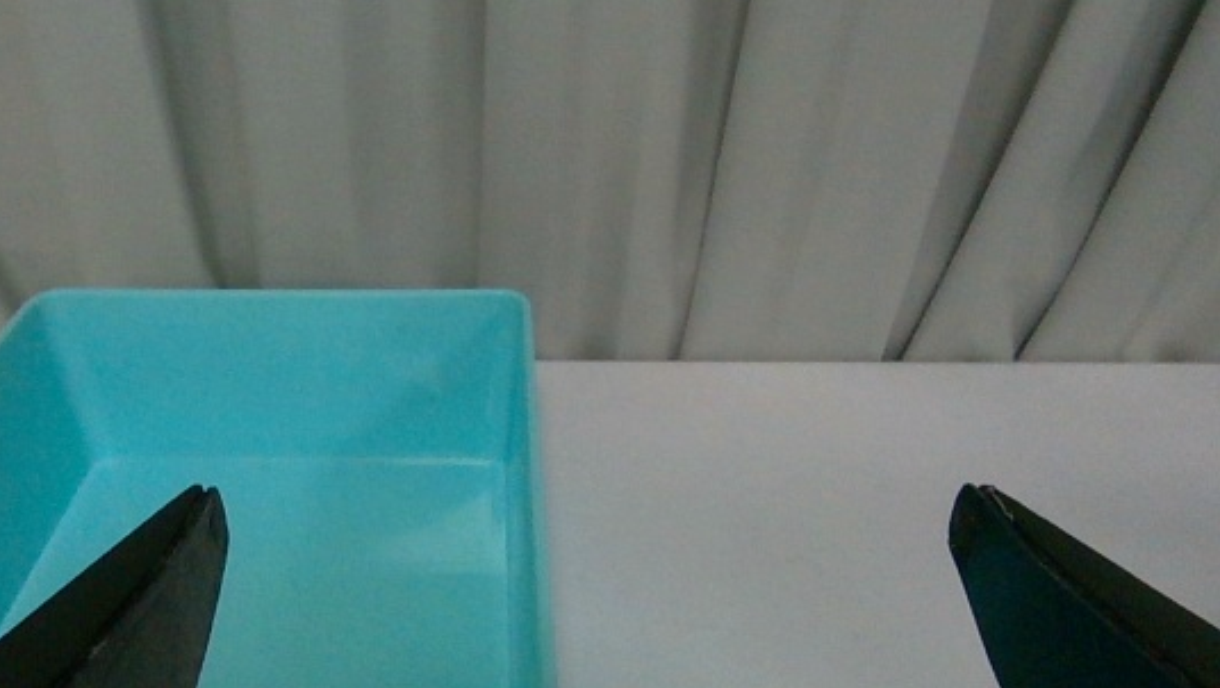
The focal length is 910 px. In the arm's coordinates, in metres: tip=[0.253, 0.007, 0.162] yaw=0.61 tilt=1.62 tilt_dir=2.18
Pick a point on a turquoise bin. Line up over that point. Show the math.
Turquoise bin: at (292, 429)
Going straight down, the gripper lands: below the picture
Gap right in the picture ≈ -0.110 m
Gap up in the picture ≈ 0.317 m
Picture right, in the arm's axes = (cos(yaw), sin(yaw)) = (cos(0.61), sin(0.61)) = (0.820, 0.573)
Picture up, in the arm's axes = (-sin(yaw), cos(yaw)) = (-0.573, 0.820)
Move = gap right * picture right + gap up * picture up = -0.110 * (0.820, 0.573) + 0.317 * (-0.573, 0.820) = (-0.272, 0.197) m
New position = tip + move = (0.253, 0.007) + (-0.272, 0.197) = (-0.019, 0.204) m
Distance to move = sqrt((-0.272)^2 + 0.197^2) = 0.336 m
Lined up before moving (within 0.02 m)? 0.336 >= 0.02, so no
